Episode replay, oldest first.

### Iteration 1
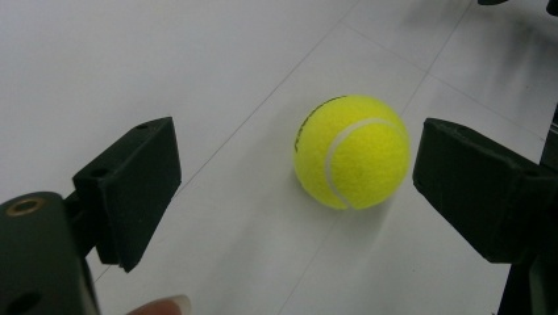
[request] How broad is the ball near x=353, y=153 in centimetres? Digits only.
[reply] 6.1

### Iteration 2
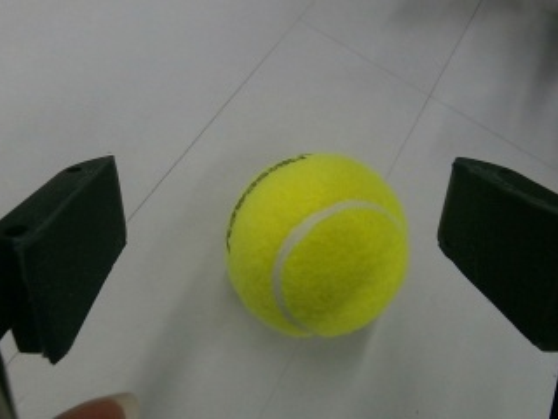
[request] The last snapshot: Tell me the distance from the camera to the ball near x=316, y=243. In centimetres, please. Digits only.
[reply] 11.3
